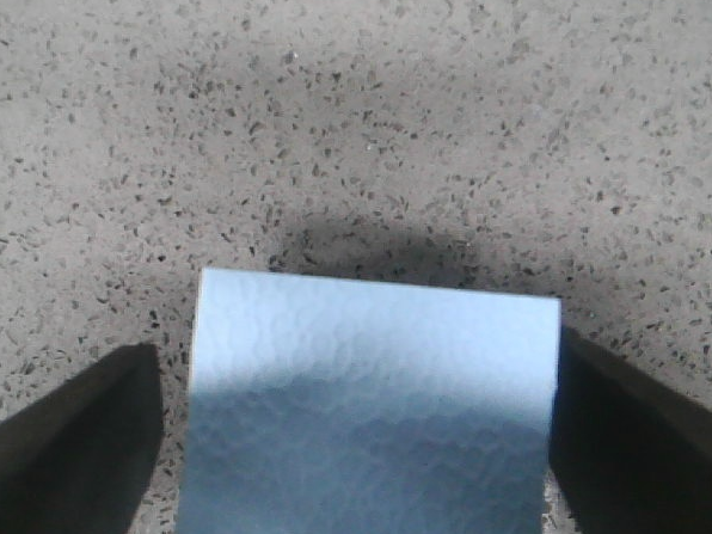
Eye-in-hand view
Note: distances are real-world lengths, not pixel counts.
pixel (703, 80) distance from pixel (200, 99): 6in.
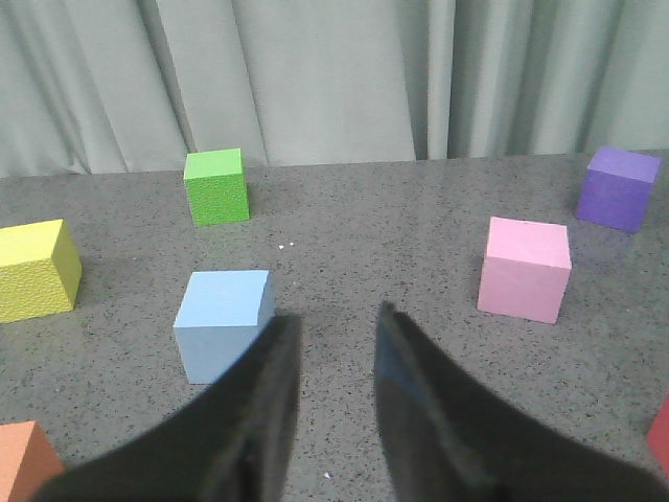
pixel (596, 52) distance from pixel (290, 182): 16in.
